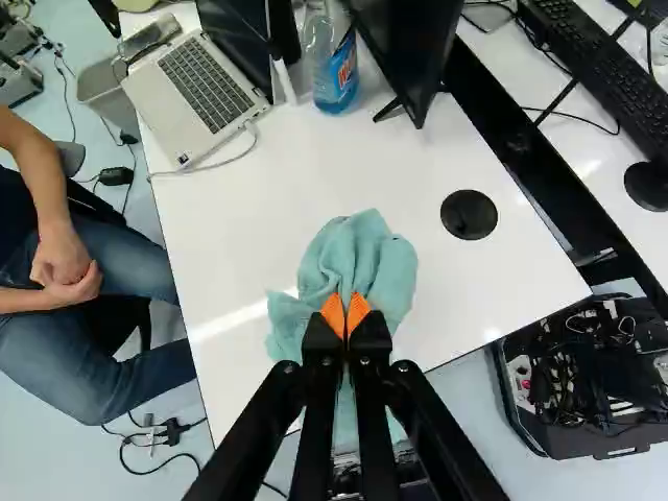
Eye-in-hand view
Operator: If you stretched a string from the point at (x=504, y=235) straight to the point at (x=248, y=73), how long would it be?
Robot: 578 millimeters
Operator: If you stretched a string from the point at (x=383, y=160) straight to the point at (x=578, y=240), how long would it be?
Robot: 361 millimeters
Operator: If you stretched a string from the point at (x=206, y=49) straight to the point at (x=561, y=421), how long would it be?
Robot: 1493 millimeters
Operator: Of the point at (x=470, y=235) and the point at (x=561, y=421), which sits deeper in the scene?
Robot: the point at (x=561, y=421)
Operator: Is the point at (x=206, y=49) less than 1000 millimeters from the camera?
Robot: yes
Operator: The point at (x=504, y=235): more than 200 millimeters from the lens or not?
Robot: yes
